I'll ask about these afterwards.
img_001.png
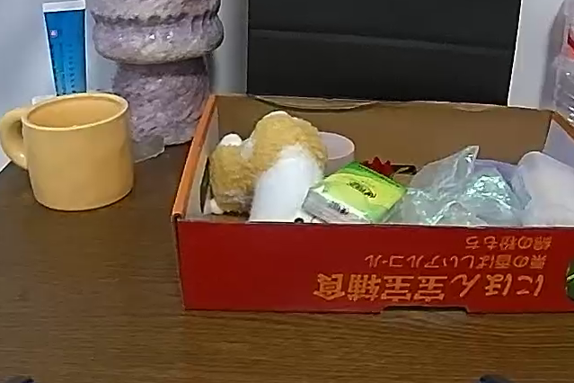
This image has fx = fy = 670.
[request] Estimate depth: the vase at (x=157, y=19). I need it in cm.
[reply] 61.1 centimeters
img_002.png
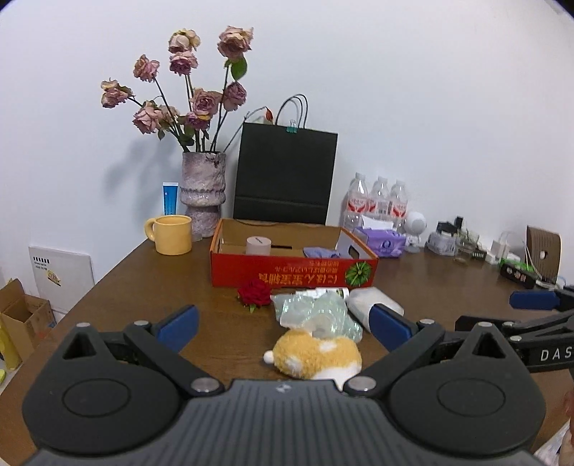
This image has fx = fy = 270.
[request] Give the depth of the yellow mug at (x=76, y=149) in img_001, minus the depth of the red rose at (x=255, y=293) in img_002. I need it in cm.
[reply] 10.1 centimeters
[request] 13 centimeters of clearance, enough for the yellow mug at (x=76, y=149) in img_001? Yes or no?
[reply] yes
